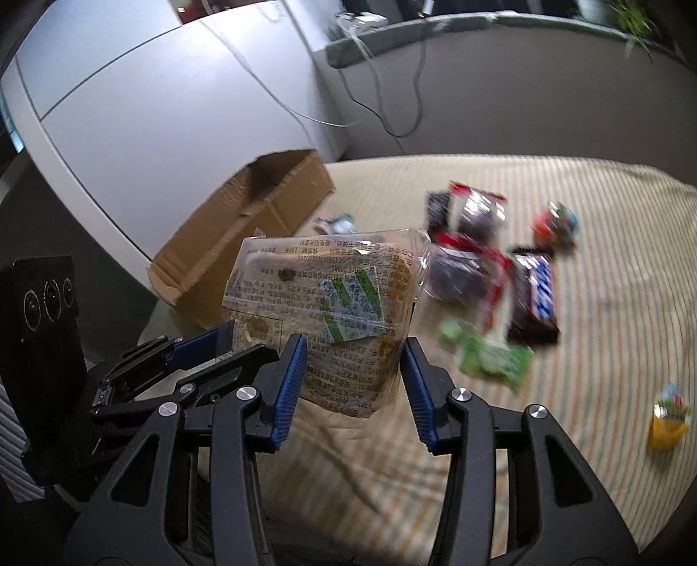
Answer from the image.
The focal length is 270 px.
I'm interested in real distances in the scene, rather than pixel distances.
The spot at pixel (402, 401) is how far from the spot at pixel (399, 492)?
Approximately 6.2 cm

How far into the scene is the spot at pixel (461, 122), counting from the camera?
Approximately 53.6 cm

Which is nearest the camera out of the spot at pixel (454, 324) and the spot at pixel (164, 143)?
The spot at pixel (454, 324)

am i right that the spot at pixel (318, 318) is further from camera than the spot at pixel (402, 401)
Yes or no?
No

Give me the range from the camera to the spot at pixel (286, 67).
Approximately 49.1 cm

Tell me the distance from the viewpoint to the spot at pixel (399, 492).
Approximately 12.0 cm

